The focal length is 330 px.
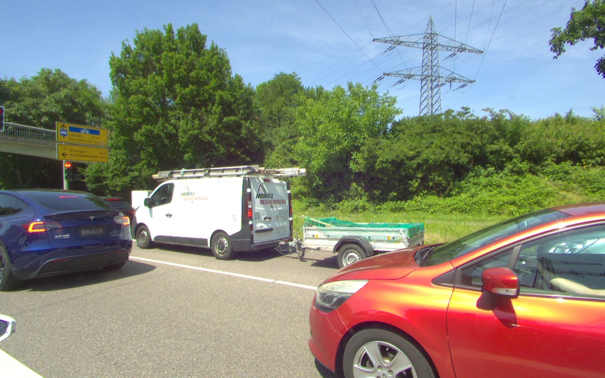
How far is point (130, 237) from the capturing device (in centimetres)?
620

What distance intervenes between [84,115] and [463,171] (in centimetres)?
3696

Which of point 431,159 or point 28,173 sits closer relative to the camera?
point 431,159

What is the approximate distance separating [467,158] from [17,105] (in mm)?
38023

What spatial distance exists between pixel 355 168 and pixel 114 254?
1479cm

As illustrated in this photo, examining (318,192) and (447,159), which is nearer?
(447,159)

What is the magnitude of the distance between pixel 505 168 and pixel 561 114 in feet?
20.6

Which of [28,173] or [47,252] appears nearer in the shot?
[47,252]

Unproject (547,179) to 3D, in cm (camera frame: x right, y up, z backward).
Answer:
(1292, 50, -1715)

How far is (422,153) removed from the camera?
59.0 ft

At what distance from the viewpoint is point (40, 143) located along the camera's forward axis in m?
28.7

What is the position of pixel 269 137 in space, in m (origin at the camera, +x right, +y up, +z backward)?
(-3.21, 4.81, -31.78)

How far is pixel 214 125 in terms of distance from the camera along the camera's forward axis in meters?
23.4

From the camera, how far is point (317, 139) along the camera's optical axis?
20.4 m

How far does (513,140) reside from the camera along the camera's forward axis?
1741cm

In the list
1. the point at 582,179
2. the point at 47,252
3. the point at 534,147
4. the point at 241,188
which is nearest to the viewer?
the point at 47,252

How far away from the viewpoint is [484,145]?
740 inches

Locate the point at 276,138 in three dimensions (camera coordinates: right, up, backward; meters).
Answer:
(-2.28, 4.35, -29.21)

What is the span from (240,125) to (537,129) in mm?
19636

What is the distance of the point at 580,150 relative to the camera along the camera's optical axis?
17.2 meters

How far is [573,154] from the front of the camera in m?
18.1

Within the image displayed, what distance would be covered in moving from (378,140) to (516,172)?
7549mm

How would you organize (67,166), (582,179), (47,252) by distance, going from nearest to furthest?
(47,252) < (582,179) < (67,166)
